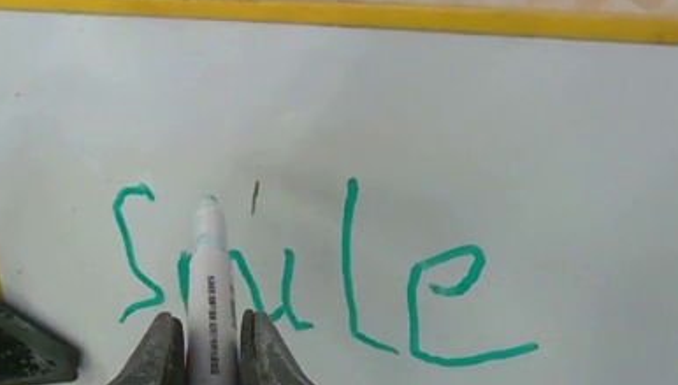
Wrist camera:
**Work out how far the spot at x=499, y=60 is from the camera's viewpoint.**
around 19.2cm

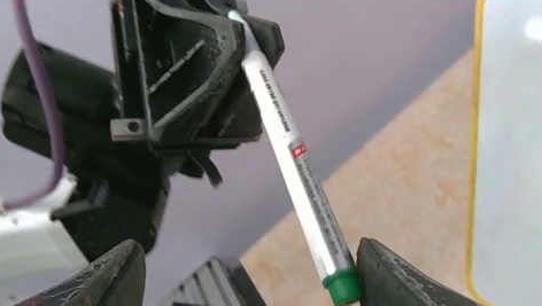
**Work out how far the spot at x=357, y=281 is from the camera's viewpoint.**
around 13.4cm

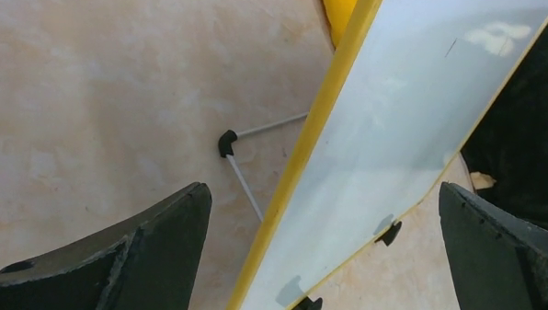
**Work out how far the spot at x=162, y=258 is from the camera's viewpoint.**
around 11.2cm

